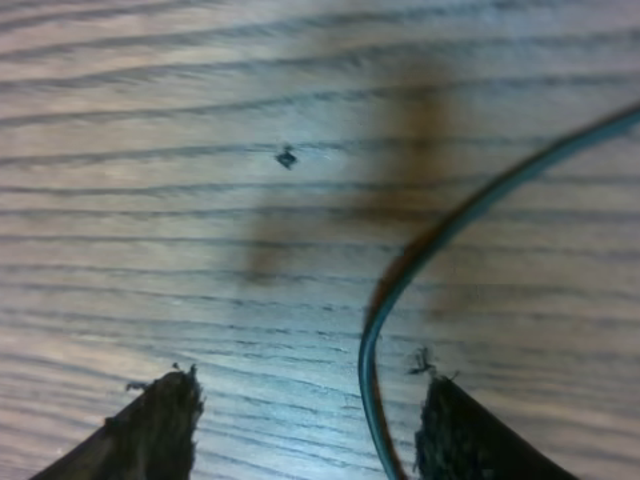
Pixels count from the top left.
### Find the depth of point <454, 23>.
9.2 cm

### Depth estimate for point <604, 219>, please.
10.0 cm

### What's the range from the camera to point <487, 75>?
9.4 cm

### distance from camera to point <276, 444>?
13.5 cm

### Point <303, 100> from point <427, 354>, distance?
7.4 cm

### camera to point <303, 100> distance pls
10.1 cm

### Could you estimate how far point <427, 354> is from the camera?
11.8 cm

